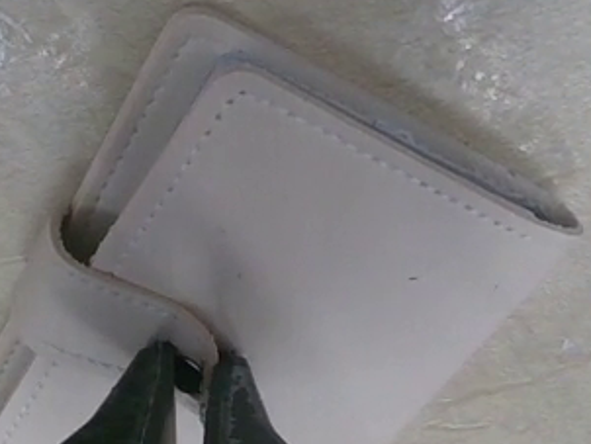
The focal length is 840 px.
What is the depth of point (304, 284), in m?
0.139
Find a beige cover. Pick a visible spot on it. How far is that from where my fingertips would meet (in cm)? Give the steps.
Where the fingertips would meet: at (196, 371), depth: about 14.8 cm
Beige cover: at (288, 233), depth: about 13.3 cm
Forward = object depth - fingertip depth = 13.3 - 14.8 = -1.5 cm
Right of the fingertips: about 1.5 cm
Down from the fingertips: about -2.4 cm
Total distance = sqrt(forward^2 + right^2 + down^2) = sqrt((-1.5)^2 + 1.5^2 + (-2.4)^2) = 3.2 cm
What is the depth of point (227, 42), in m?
0.133
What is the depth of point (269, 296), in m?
0.140
